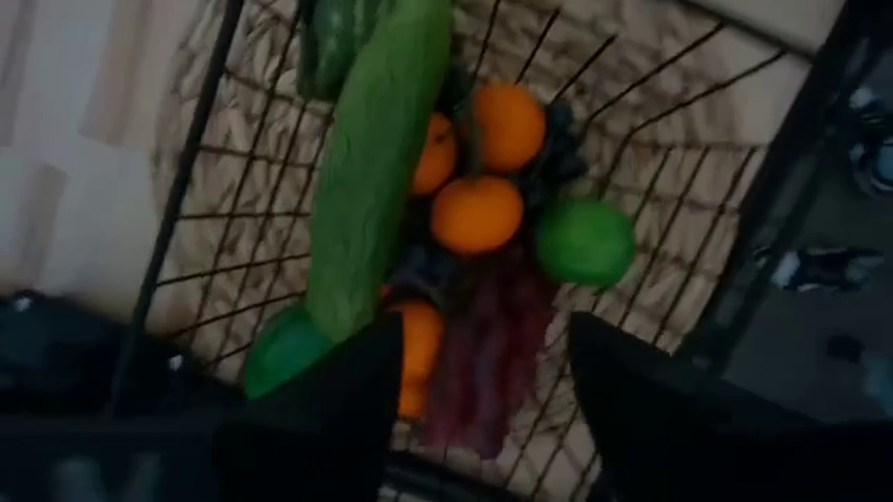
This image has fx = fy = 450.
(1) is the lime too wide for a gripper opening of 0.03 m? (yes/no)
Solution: yes
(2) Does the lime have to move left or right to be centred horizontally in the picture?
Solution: left
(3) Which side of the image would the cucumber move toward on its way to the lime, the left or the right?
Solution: right
